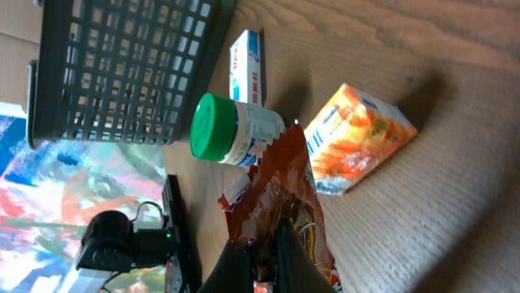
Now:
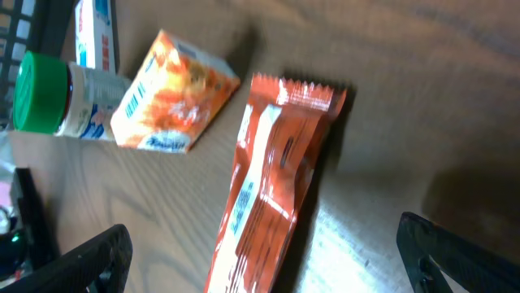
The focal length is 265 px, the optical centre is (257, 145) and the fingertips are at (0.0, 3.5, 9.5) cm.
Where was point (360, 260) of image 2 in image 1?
out of view
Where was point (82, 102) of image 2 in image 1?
[244, 137]
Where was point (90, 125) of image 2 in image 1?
[247, 156]
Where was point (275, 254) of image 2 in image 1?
out of view
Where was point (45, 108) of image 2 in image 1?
[218, 141]
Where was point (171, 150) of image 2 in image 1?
[331, 192]
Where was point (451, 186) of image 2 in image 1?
out of view
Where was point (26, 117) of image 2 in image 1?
[204, 148]
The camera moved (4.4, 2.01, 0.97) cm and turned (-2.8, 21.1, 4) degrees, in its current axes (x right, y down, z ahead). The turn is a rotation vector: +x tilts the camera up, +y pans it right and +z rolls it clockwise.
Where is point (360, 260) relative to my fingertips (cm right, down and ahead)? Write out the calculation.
Match in image 1: out of view, so can't triangulate
Depth ~ 12.0 cm
Right of the camera = (x - centre x) * depth / focal length = (360 - 257) * 12.0 / 265 = 4.7 cm
Down from the camera = (y - centre y) * depth / focal length = (260 - 145) * 12.0 / 265 = 5.2 cm
Offset = (right, down, depth) - fingertips = (4.7, 5.2, 12.0) - (0.0, 3.5, 9.5) = (4.7, 1.7, 2.5) cm
If I closed now, would that point be between the fingertips? no
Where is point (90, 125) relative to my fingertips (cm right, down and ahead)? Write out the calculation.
Match in image 1: (247, 156)
Lens distortion: small
Without the rotation = (247, 156) rotated by (2.8, -21.1, -4) degrees = (144, 148)
Disparity in x = 144 - 90 = 54 px
Pixels from centre = 144 - 257 = -113 px
Depth = (focal length * move right - pixels from centre * move ahead) / disparity = (265 * 4.4 - (-113) * 0.97) / 54 = (1166 - (-109.61)) / 54 = 1275.61 / 54 = 23.6 cm
Right of the camera ~ -15.0 cm
Down from the camera ~ -1.8 cm
Offset = (right, down, depth) - fingertips = (-15.0, -1.8, 23.6) - (0.0, 3.5, 9.5) = (-15.0, -5.3, 14.1) cm
If I closed now, would that point be between the fingertips? no
